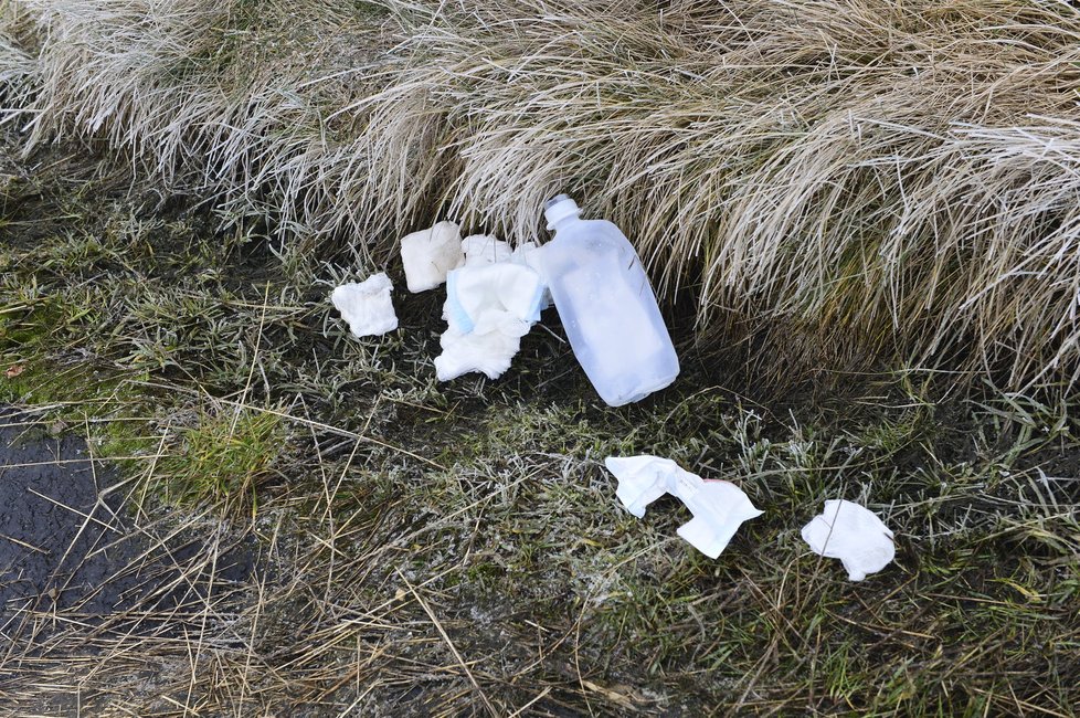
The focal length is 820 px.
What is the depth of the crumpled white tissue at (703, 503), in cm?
197.8
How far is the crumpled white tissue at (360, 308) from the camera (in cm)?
243.0
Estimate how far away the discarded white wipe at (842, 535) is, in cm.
187.0
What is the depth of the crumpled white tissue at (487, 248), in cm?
236.3
